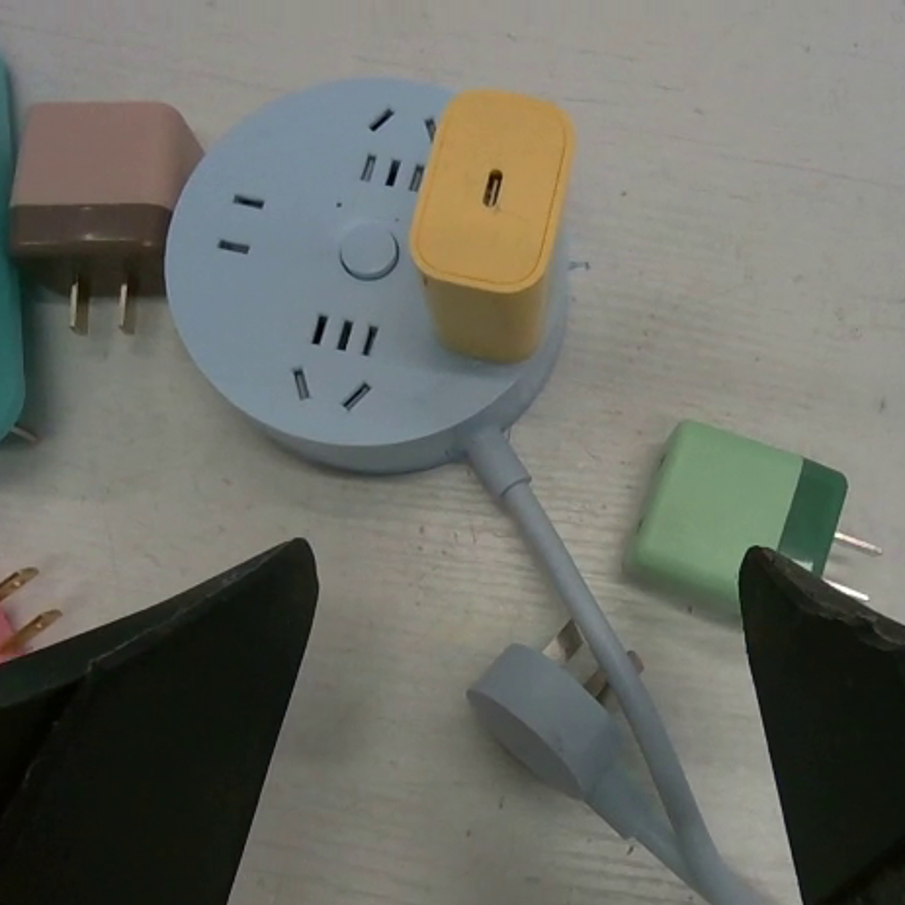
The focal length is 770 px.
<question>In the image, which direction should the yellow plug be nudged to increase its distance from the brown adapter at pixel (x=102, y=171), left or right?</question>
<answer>Right.</answer>
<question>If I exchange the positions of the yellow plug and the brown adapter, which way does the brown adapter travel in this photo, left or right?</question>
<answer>Right.</answer>
